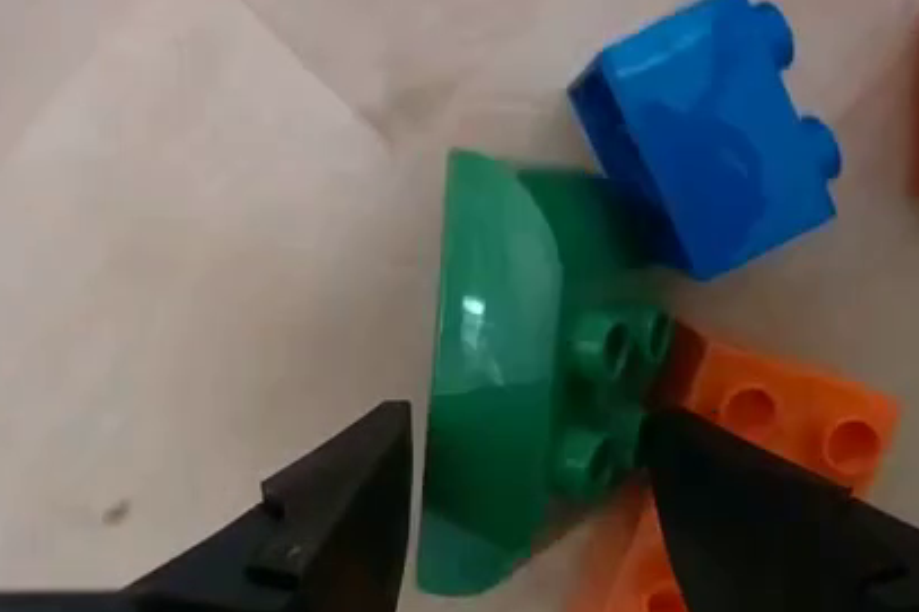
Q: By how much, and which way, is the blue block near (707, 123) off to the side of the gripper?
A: About 19 millimeters right, I think.
